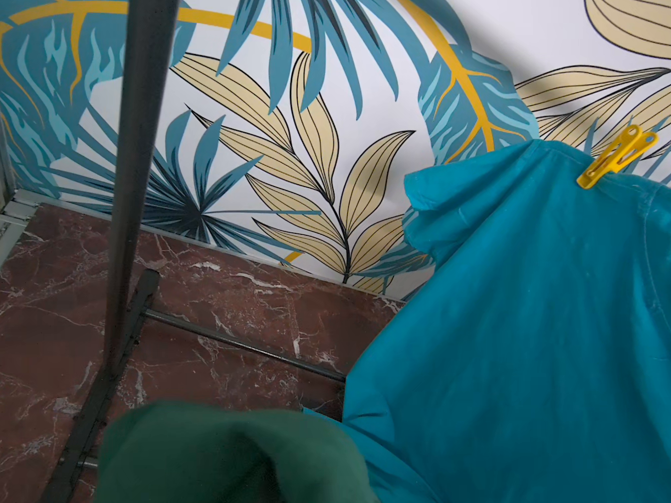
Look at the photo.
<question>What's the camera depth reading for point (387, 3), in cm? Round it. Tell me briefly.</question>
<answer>41 centimeters.</answer>
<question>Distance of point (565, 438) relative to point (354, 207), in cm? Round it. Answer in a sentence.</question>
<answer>It's about 42 centimeters.</answer>
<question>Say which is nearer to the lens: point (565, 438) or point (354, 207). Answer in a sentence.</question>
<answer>Point (565, 438) is the nearer one.</answer>
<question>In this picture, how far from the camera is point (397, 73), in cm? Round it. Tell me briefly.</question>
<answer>Somewhere near 47 centimeters.</answer>
